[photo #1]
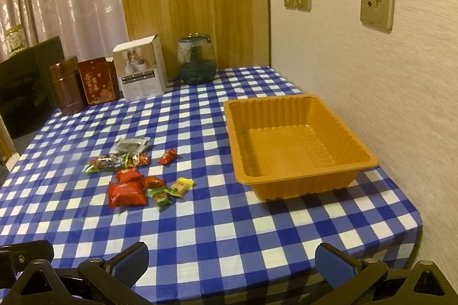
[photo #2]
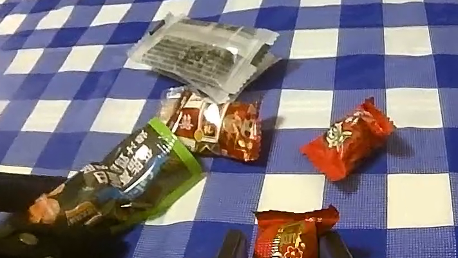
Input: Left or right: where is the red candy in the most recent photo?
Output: right
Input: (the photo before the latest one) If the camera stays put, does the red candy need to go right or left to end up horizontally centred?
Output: right
